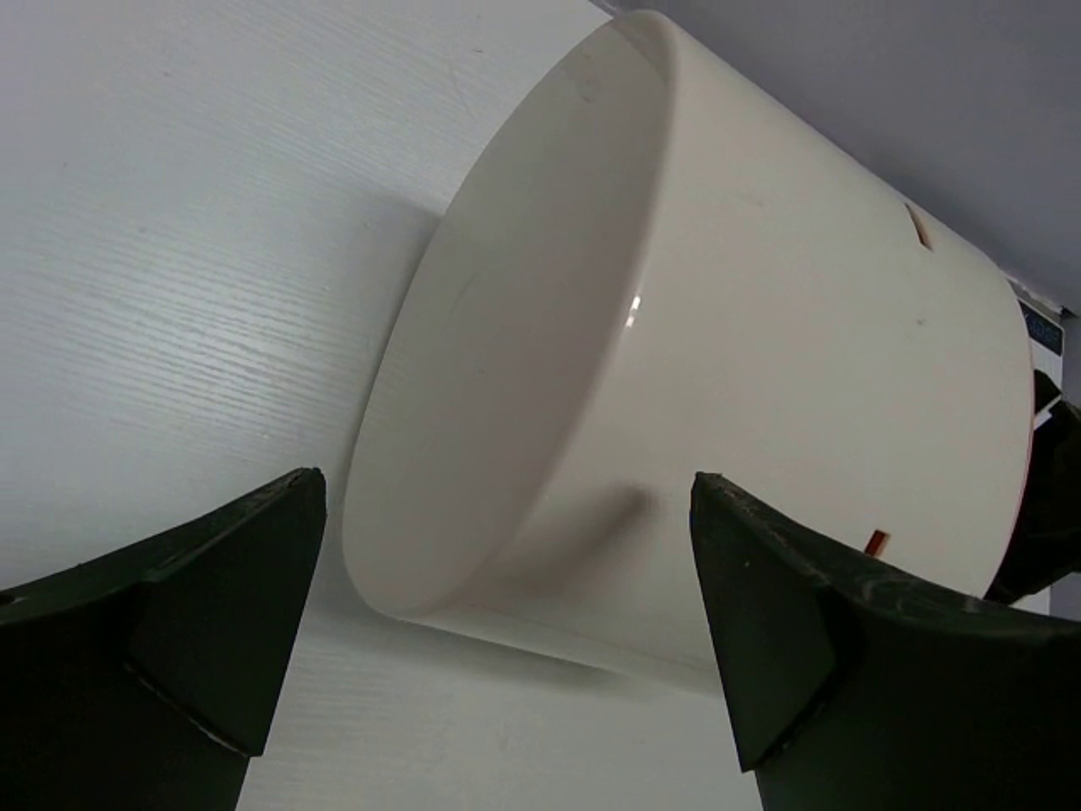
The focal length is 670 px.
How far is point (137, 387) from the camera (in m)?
0.317
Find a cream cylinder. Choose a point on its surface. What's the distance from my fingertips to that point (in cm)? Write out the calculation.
Where the fingertips would meet: pixel (503, 486), depth ~ 14.9 cm
Cream cylinder: pixel (666, 288), depth ~ 15.6 cm
Forward = object depth - fingertip depth = 15.6 - 14.9 = 0.7 cm
Right of the fingertips ~ 3.8 cm
Down from the fingertips ~ -4.6 cm
Total distance = sqrt(forward**2 + right**2 + down**2) = sqrt(0.7**2 + 3.8**2 + (-4.6)**2) = 6.0 cm
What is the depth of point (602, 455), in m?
0.154
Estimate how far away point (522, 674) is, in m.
0.405
